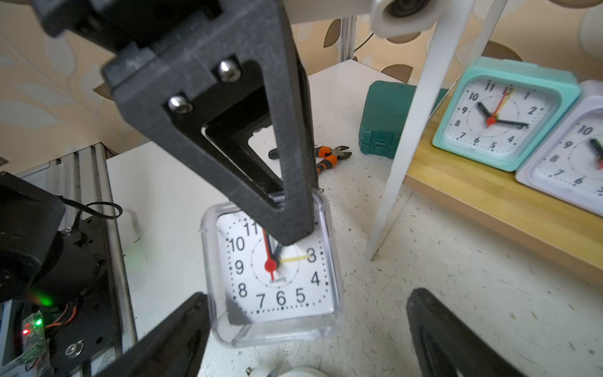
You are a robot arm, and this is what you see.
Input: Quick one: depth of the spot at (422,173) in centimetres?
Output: The depth is 16.7 cm.
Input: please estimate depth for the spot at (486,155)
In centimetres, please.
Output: The camera is 15.8 cm from the spot at (486,155).
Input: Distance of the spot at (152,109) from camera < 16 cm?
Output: Yes
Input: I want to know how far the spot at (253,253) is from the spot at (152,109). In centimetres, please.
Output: Close to 6.1 cm.
